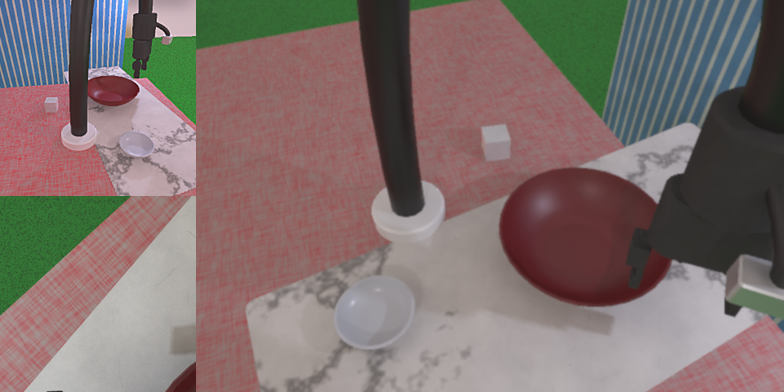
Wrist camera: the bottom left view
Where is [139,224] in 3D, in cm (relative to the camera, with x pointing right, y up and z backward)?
(3.4, 5.8, -18.5)

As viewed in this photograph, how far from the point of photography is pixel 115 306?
18.6 cm

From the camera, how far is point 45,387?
0.187 metres

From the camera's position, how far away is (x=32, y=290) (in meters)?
0.184

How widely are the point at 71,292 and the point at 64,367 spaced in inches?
2.51

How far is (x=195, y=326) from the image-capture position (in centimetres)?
18.9

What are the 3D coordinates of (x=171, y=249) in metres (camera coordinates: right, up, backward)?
(0.062, 0.037, -0.185)

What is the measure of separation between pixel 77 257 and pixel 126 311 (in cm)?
6.2

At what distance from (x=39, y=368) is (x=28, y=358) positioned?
0.012m

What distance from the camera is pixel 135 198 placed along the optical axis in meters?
0.184

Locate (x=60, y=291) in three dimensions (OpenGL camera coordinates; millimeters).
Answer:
(-32, 2, -185)

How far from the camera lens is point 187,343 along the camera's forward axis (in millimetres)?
189

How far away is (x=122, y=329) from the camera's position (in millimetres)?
187

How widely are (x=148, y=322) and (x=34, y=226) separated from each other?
35.54 inches

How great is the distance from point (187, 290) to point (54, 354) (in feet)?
0.412

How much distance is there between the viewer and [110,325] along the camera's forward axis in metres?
0.186

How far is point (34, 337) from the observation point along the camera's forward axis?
18.6 cm
